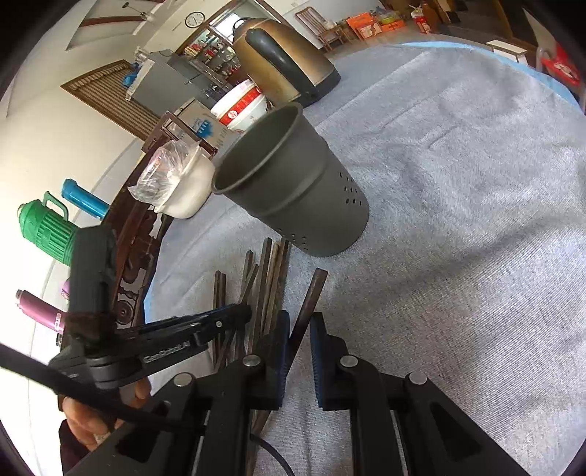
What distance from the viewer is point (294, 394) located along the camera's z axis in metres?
0.148

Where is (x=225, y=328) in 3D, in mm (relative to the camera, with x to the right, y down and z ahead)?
(-57, 57, 171)

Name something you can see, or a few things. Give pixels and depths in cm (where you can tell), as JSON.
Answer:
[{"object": "single chopstick", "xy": [309, 303], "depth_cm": 13.8}, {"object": "kettle", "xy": [282, 62]}]

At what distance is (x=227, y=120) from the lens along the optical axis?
395mm

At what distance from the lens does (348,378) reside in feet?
0.235

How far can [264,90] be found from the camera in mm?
352

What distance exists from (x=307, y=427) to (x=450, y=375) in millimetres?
104

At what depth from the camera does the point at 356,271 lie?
16.2 cm

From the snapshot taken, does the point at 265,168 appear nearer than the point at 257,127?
Yes

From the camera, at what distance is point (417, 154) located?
0.534 ft

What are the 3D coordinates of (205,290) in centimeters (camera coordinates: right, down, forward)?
(-12.6, 4.4, 29.1)

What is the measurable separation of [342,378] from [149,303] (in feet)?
1.700

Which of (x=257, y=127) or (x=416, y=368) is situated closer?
(x=416, y=368)

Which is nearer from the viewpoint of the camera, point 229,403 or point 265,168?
point 229,403

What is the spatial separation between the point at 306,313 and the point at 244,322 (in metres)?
0.083

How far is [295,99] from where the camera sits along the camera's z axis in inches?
13.54

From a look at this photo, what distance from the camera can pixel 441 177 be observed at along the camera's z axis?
0.142 m

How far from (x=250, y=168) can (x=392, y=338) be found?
163 millimetres
